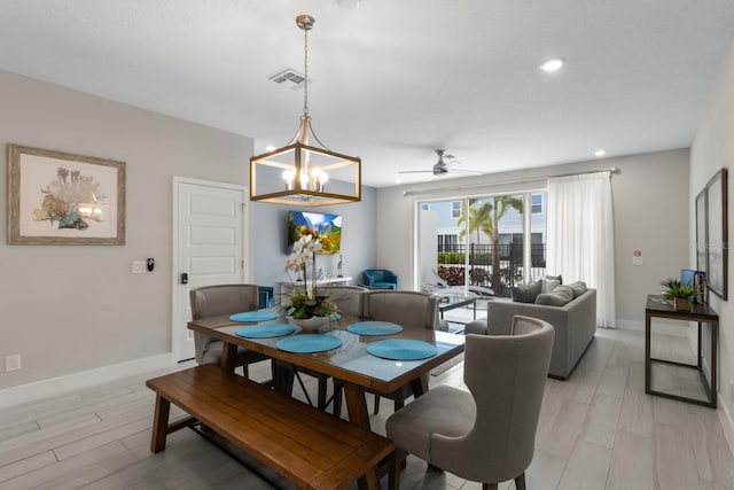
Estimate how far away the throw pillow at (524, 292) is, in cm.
392.8
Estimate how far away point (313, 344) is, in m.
1.935
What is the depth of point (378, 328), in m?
2.260
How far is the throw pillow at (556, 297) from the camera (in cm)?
354.1
